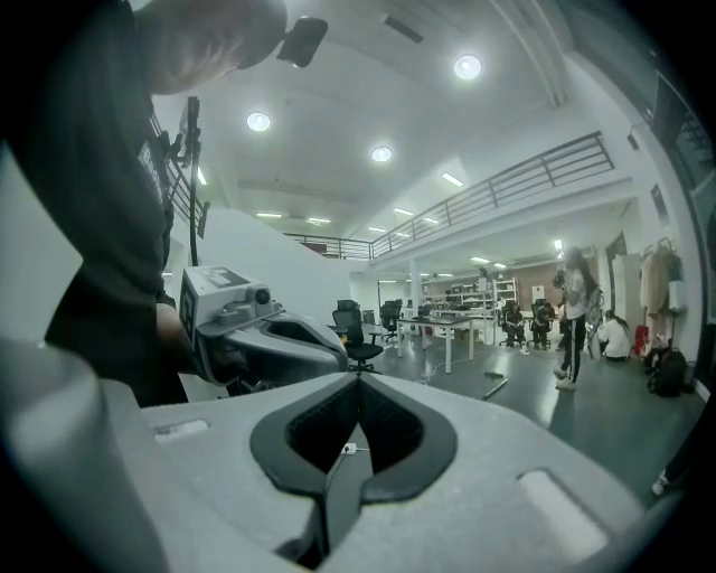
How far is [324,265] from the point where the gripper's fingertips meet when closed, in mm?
4381

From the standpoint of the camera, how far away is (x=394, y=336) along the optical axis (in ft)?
14.090

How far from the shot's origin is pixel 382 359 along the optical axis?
9.231ft

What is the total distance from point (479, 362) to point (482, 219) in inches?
100.17

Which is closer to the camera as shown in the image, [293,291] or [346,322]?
[346,322]

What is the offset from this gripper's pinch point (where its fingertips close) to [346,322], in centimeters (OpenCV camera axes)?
(-21.0, 43.7, 225.6)

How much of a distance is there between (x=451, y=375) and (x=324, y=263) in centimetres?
369.7

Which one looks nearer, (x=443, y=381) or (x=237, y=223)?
(x=443, y=381)

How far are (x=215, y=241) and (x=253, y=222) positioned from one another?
0.974 metres

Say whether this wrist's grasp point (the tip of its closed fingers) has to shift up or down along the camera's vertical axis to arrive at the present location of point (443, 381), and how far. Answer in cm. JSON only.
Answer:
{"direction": "down", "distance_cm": 109.3}

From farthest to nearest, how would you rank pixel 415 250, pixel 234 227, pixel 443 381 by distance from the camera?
pixel 415 250 → pixel 234 227 → pixel 443 381

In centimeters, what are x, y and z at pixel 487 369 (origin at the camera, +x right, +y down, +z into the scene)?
(172.0, 111.5, 186.2)

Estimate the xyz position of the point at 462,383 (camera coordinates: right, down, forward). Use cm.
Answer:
(119.9, 112.6, 167.2)

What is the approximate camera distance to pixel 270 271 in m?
3.433

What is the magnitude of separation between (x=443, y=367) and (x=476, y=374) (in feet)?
1.625

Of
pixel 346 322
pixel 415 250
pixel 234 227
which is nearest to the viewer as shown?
pixel 346 322

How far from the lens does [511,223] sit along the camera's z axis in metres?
2.267

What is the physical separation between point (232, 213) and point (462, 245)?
547.3cm

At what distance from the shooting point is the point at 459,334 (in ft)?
12.024

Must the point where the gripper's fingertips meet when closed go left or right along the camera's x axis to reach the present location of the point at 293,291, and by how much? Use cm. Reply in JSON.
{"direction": "left", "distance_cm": 153.7}

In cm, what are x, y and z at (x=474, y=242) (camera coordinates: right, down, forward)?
(248.8, -101.5, 323.1)

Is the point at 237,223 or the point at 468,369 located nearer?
the point at 468,369

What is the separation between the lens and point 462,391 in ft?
4.953

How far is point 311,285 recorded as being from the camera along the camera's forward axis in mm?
3994

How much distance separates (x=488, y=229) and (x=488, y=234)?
0.285 ft

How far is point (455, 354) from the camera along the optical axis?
2.666 m

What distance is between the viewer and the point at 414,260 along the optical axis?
4.753 m
